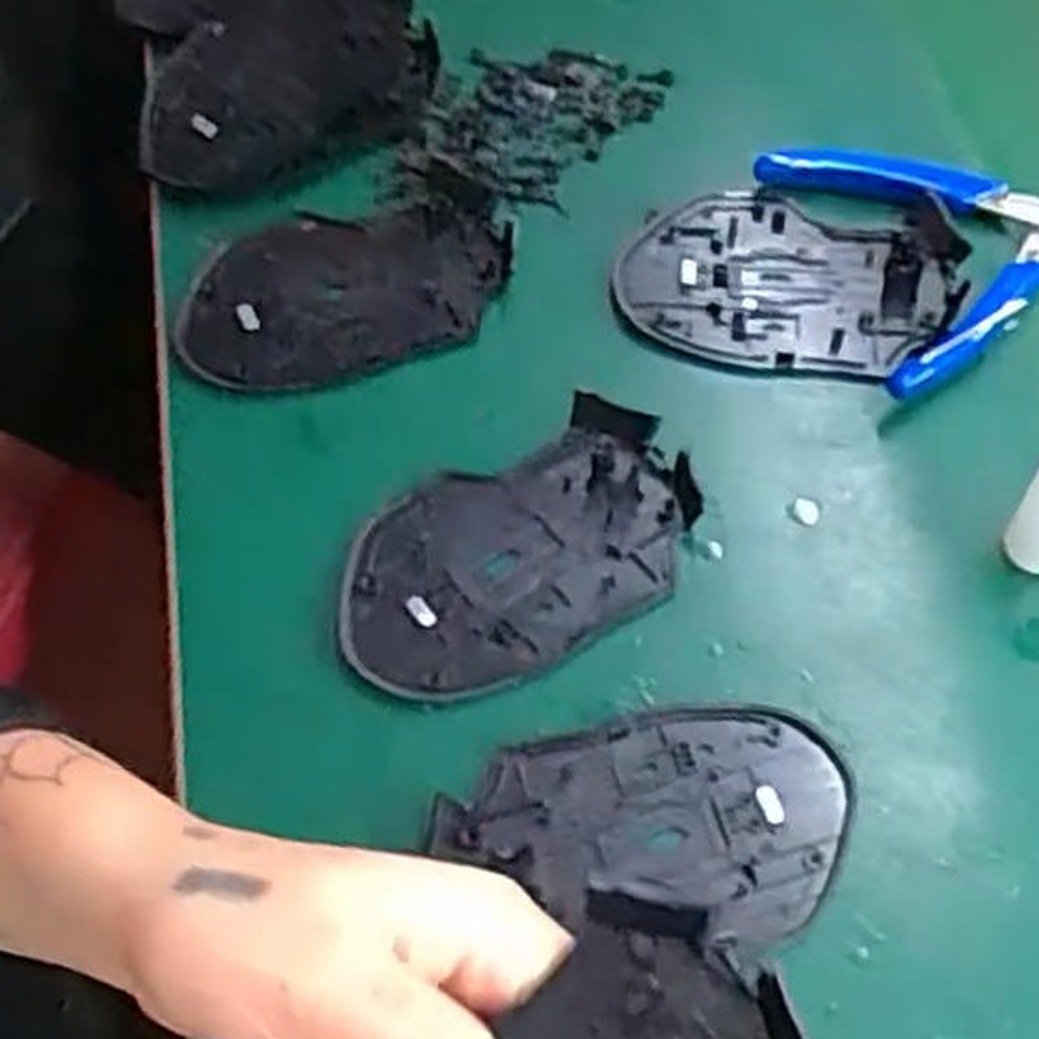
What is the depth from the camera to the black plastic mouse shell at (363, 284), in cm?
44.0
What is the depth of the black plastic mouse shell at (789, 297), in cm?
44.2
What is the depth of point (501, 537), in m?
0.39
